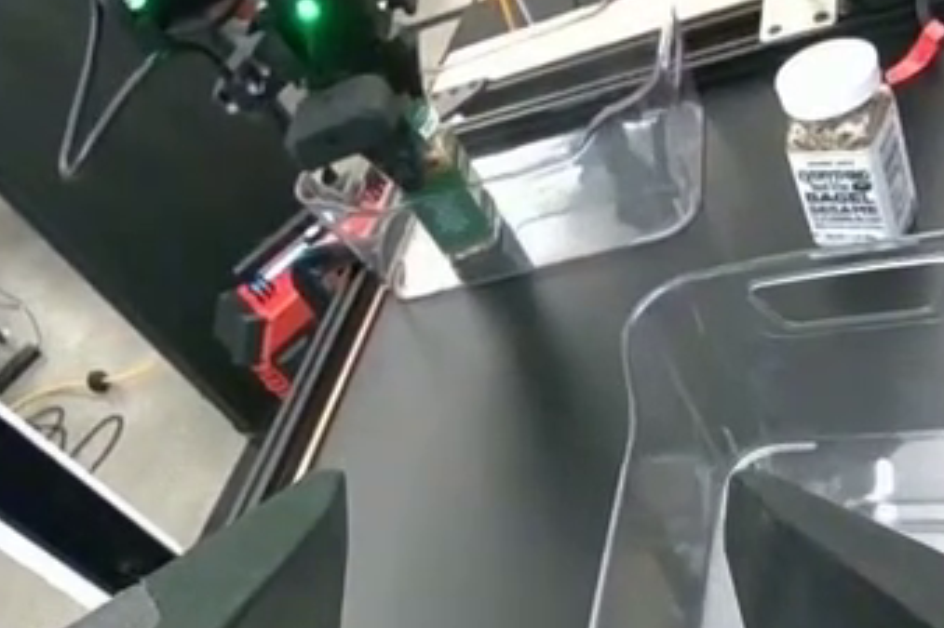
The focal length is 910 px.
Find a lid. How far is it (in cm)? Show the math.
Position in the image: (830, 76)
Endpoints: (777, 79), (881, 79)
Span in the image = 881 − 777 = 104 px
Physical span ≈ 4.5 cm
Distance from the camera = focal length × physical span ÷ span in the image = 910 × 4.5 ÷ 104 = 39.4 cm
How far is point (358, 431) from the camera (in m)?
0.581
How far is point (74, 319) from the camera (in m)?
3.007
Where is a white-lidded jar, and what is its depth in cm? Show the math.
Position in the image: (844, 140)
Endpoints: (787, 154), (899, 130)
Span in the image = √((899 − 787)² + (154 − 130)²) = 115 px
Physical span ≈ 5.2 cm
Distance from the camera = focal length × physical span ÷ span in the image = 910 × 5.2 ÷ 115 = 41.1 cm
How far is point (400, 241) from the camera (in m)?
0.616
